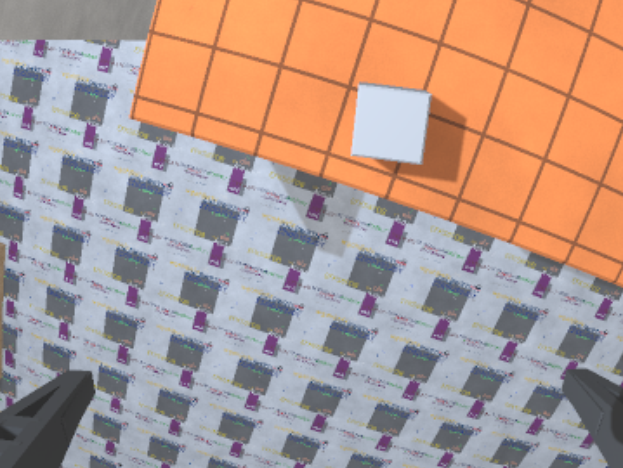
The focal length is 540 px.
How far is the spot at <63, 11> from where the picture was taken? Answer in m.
0.52
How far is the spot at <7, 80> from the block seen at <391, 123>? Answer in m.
1.30
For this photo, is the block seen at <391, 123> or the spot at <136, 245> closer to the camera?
block seen at <391, 123>
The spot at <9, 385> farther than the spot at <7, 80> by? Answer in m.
0.31
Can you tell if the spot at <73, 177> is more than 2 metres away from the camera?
No
